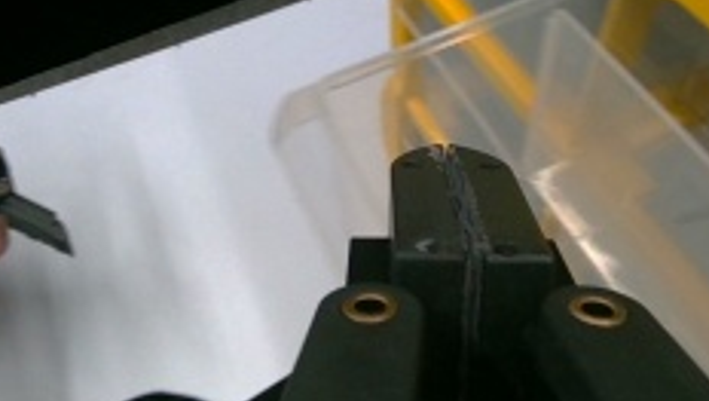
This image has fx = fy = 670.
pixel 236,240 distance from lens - 473 millimetres
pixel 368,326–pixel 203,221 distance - 425 millimetres
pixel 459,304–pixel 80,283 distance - 431 millimetres
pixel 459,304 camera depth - 82 millimetres
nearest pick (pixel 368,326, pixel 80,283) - pixel 368,326
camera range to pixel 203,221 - 482 millimetres
